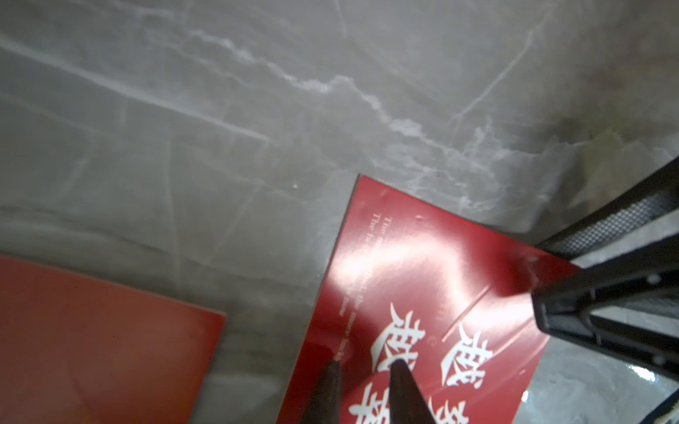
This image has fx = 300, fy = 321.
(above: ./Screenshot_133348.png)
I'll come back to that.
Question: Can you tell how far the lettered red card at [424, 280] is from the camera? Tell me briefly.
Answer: 102 mm from the camera.

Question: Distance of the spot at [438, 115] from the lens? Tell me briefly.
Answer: Maybe 96 mm.

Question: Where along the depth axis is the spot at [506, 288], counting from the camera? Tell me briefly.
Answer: That's 111 mm.

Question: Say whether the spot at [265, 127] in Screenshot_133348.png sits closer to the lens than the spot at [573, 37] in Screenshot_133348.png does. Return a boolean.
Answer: True

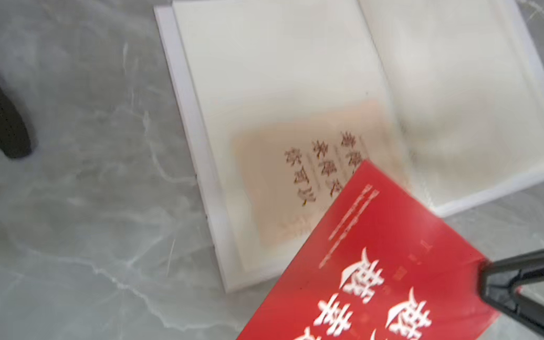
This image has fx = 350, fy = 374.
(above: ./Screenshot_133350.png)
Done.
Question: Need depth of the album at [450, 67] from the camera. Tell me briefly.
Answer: Looks like 368 mm.

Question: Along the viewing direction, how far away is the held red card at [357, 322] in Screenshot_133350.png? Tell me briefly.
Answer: It's 170 mm away.

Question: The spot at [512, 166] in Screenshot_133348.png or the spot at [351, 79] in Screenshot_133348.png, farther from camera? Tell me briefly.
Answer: My answer is the spot at [512, 166] in Screenshot_133348.png.

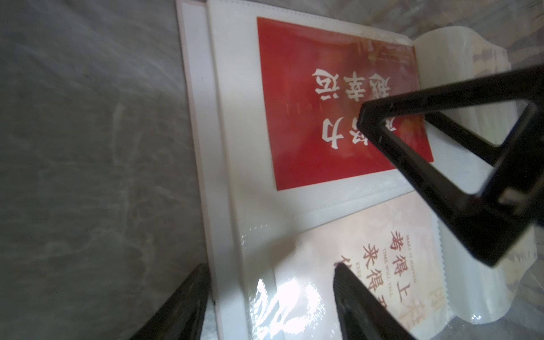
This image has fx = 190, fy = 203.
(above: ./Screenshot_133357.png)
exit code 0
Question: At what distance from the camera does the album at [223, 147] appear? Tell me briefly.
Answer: Somewhere near 104 mm.

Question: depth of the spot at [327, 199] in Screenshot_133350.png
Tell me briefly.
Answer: About 301 mm.

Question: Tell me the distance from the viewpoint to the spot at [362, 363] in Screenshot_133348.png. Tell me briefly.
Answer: The spot at [362, 363] in Screenshot_133348.png sits about 100 mm away.

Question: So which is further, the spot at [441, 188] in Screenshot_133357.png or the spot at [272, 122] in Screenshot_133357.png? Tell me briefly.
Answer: I think the spot at [272, 122] in Screenshot_133357.png.

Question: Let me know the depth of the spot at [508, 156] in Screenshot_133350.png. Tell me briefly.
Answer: 343 mm from the camera.

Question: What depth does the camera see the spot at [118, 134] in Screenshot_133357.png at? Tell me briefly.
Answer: Depth: 88 mm.

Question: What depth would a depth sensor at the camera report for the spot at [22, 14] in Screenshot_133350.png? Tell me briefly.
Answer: I'd estimate 335 mm.

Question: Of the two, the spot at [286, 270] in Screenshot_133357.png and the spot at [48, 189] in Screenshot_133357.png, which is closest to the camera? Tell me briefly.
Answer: The spot at [48, 189] in Screenshot_133357.png is nearer.

